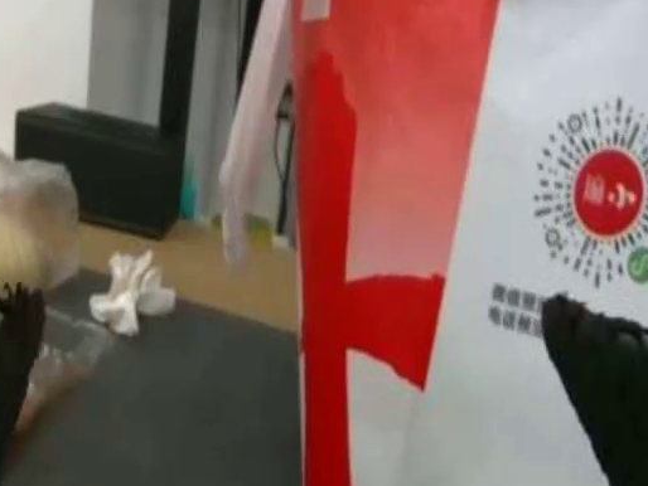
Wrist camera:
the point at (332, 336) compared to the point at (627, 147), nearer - The point at (627, 147)
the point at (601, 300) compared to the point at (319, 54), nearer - The point at (601, 300)
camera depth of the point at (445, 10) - 0.22 m
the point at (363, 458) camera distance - 0.23 m
